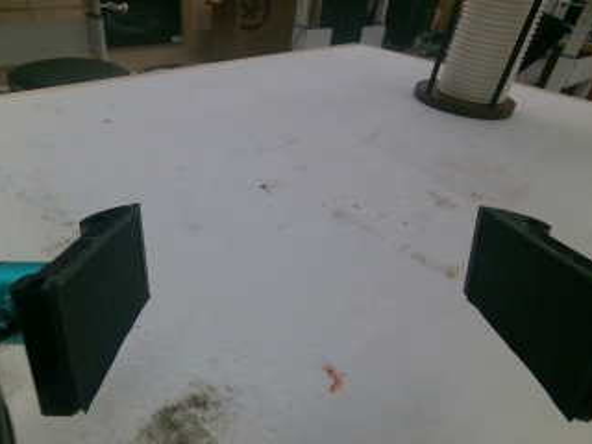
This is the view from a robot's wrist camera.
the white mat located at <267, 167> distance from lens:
0.28 metres.
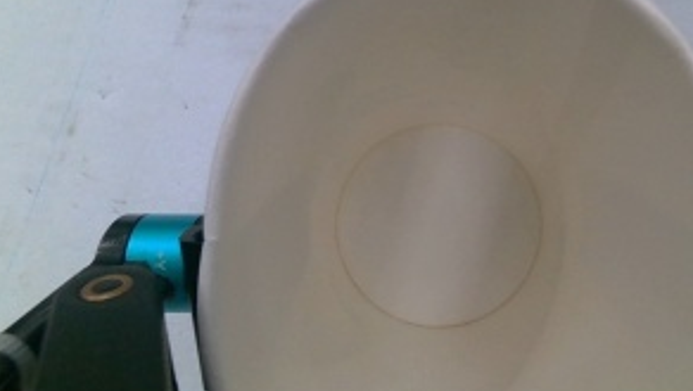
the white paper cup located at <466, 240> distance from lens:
0.12 metres.
